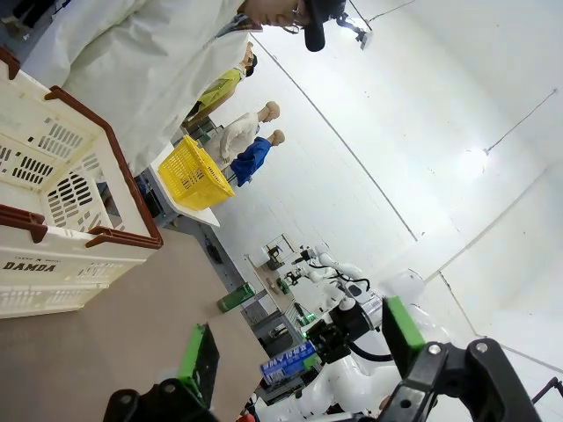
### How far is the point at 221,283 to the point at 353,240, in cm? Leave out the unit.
341.0

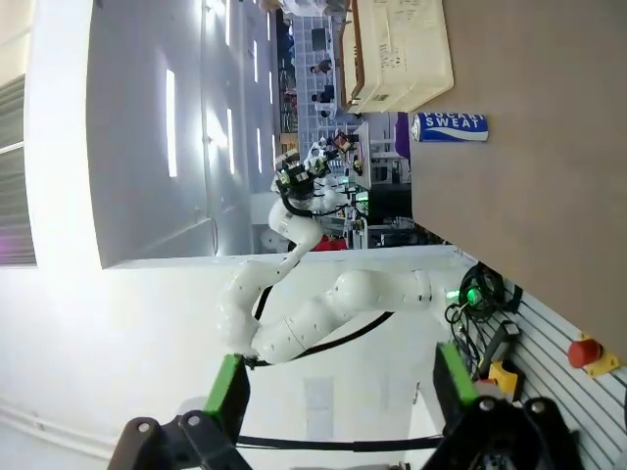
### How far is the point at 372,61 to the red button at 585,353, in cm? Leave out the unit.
63.7

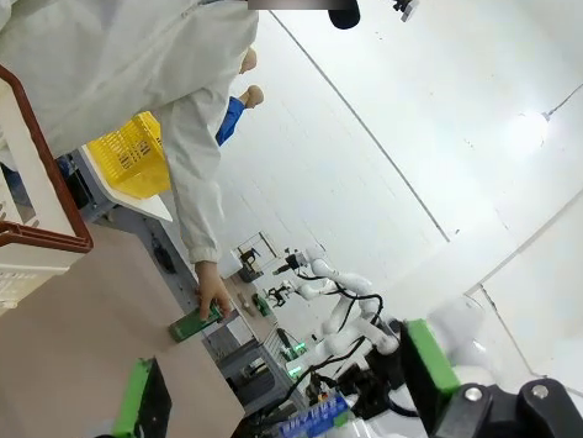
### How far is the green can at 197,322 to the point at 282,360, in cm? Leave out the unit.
185.7

